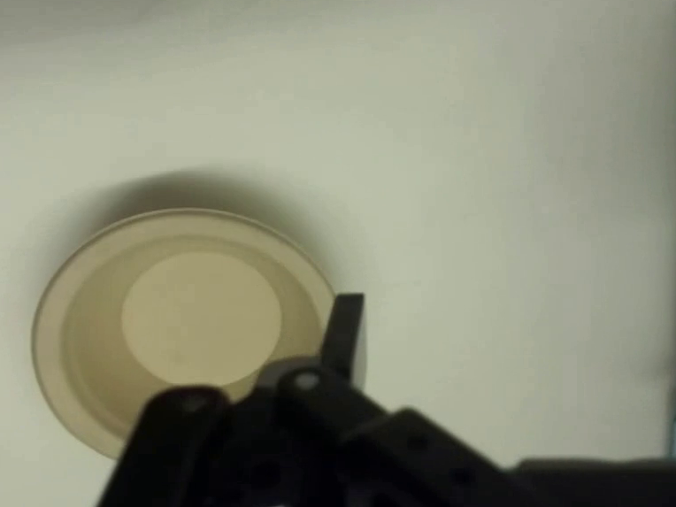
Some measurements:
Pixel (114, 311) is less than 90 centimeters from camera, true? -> Yes
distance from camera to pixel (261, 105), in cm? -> It's about 34.7 centimeters away.
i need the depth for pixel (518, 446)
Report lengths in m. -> About 0.452 meters from the camera.
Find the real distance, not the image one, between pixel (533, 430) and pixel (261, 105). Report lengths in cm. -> ~28.8 centimeters
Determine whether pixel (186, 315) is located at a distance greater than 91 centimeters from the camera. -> No
